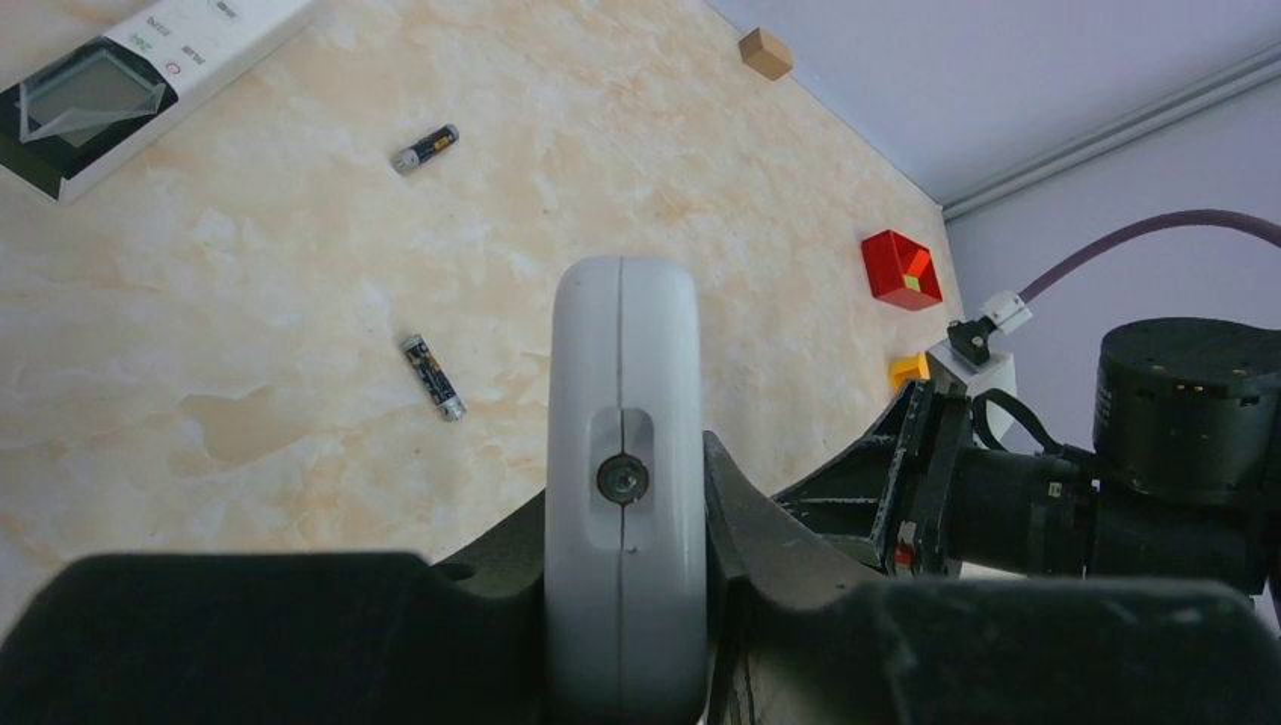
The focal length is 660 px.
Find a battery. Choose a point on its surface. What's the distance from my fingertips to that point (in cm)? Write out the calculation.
Where the fingertips would meet: pixel (651, 447), depth ≈ 14.9 cm
Battery: pixel (416, 348), depth ≈ 29.5 cm
Ahead = object depth - fingertip depth = 29.5 - 14.9 = 14.6 cm
Right of the fingertips ≈ -10.6 cm
Down from the fingertips ≈ -2.6 cm
Distance = sqrt(ahead^2 + right^2 + down^2) = sqrt(14.6^2 + (-10.6)^2 + (-2.6)^2) = 18.2 cm
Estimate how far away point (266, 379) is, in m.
0.254
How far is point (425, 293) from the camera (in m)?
0.313
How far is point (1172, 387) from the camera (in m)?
0.228
